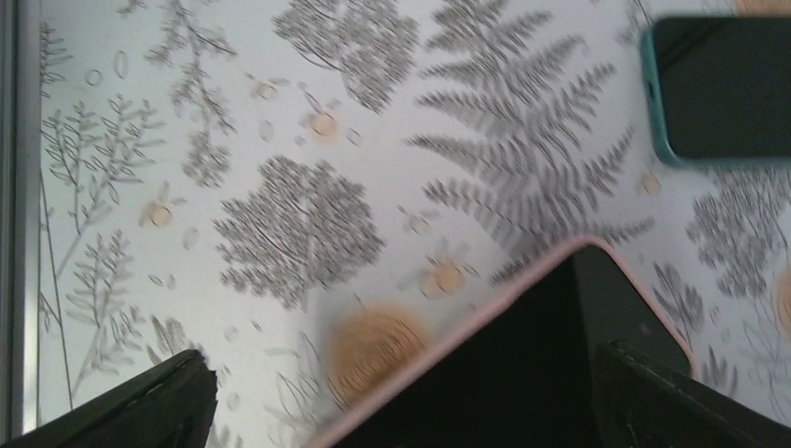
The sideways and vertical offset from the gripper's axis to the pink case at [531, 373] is 2 inches right and 2 inches down.
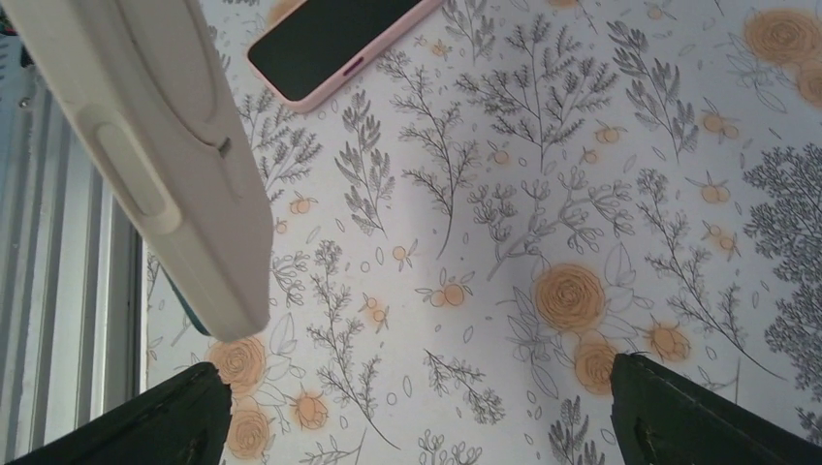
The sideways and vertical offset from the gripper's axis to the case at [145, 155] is 2 inches left and 2 inches up.
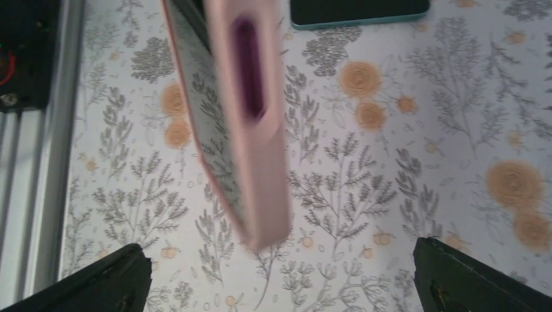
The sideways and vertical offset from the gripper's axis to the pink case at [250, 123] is 0 inches left and 2 inches up.
